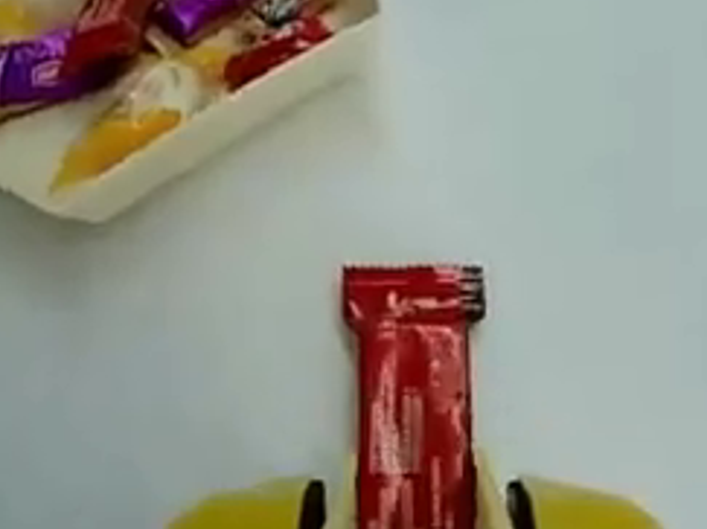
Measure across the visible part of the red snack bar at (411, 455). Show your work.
Actual size ≈ 2.6 cm
Edge pixels: (358, 456), (469, 454)
Size in pixels = sqrt((469 - 358)^2 + (456 - 454)^2) = 111 px
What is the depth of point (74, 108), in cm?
21.2
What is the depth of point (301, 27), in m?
0.206
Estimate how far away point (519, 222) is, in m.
0.181
